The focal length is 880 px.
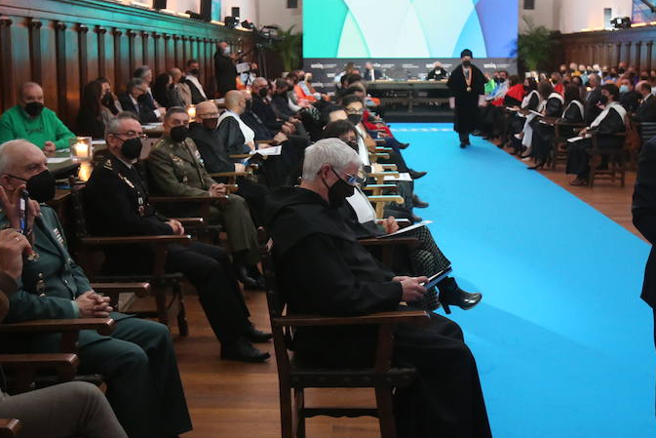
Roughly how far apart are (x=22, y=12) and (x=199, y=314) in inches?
146

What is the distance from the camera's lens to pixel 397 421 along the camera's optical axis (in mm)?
3093

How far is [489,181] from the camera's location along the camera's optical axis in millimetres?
10308

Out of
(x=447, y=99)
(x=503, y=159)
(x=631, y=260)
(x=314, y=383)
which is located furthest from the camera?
(x=447, y=99)

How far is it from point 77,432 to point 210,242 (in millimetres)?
3069

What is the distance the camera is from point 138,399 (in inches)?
116

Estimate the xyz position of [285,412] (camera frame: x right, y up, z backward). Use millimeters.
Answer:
(-142, -644, -3011)

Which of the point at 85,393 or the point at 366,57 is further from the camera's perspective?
the point at 366,57

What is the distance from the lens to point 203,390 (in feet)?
13.0

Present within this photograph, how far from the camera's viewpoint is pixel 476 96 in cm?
1430

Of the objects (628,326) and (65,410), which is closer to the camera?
(65,410)

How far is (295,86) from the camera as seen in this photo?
14588mm

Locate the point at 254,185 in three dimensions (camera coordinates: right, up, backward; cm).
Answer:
(-49, 23, -592)

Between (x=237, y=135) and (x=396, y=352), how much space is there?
481 centimetres

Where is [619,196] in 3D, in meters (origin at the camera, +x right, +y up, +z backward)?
(3.09, 0.24, -9.23)

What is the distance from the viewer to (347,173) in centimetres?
307

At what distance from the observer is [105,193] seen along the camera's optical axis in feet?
13.6

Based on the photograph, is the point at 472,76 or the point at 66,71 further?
the point at 472,76

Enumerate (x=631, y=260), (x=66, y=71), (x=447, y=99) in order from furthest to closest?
(x=447, y=99)
(x=66, y=71)
(x=631, y=260)

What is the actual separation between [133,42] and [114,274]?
7537mm

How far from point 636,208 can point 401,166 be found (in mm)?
5793

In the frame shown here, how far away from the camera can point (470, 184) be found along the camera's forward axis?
10.1m

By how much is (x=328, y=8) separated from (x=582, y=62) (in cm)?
649
